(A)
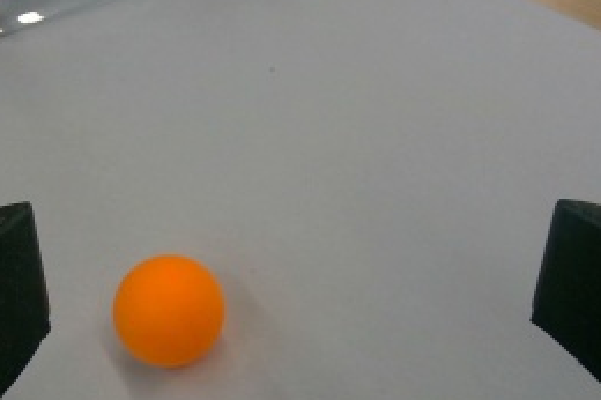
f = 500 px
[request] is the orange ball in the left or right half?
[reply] Left
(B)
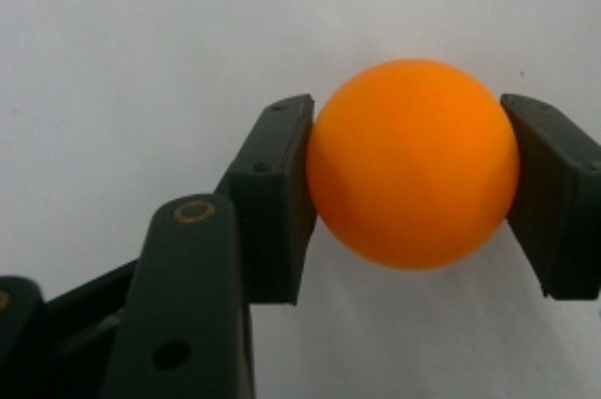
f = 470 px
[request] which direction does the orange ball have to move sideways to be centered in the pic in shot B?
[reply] Left
